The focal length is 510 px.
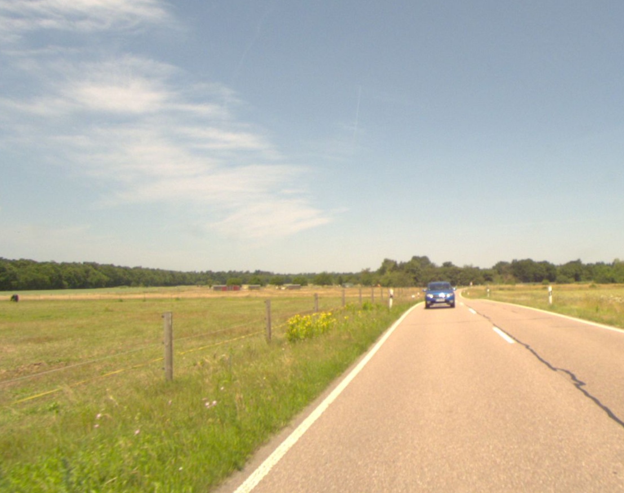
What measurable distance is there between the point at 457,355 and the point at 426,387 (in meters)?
3.17

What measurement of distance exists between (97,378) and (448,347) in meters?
8.19

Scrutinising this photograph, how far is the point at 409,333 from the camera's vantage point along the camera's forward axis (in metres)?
16.0

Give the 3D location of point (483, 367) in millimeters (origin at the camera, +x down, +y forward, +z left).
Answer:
(2202, 8805, -3137)

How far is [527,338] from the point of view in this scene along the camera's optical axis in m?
12.4

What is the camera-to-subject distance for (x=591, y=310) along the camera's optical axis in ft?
63.9

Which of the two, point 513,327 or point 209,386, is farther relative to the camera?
point 513,327

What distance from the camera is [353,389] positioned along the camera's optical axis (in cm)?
797

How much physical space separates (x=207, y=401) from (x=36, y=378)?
337 inches

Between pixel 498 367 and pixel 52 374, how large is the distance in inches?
450

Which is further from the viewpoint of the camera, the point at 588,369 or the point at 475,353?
the point at 475,353

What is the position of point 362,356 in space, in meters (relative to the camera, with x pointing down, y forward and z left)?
(2.39, 11.16, -1.17)

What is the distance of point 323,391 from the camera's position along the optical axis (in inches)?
304

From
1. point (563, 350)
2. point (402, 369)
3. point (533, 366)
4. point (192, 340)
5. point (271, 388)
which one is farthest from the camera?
point (192, 340)

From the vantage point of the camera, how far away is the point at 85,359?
17046 mm

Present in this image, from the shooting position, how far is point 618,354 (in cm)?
894

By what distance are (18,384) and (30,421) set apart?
17.1 ft

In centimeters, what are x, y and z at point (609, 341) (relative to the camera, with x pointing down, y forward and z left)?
(225, 1080, -708)

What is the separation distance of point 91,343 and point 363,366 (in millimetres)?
14075

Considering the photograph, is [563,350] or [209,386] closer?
[209,386]

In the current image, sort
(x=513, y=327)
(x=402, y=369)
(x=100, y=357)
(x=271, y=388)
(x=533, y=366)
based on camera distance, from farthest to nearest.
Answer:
(x=100, y=357) → (x=513, y=327) → (x=402, y=369) → (x=533, y=366) → (x=271, y=388)

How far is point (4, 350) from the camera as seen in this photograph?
20.4 meters

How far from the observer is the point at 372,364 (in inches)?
408
